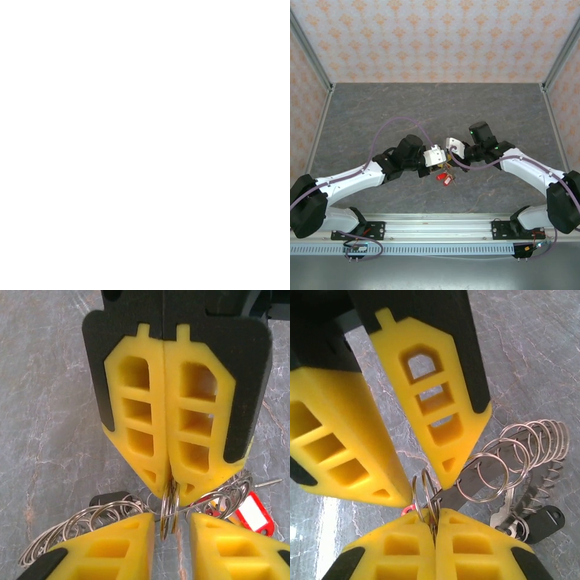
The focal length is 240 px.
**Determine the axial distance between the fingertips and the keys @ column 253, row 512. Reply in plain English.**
Along the tool axis, the keys @ column 253, row 512 sits beyond the tool tip by 3.1 inches.

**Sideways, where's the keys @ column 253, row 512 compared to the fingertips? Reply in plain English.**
To be in line with the keys @ column 253, row 512, the fingertips should slide 2.7 inches right.

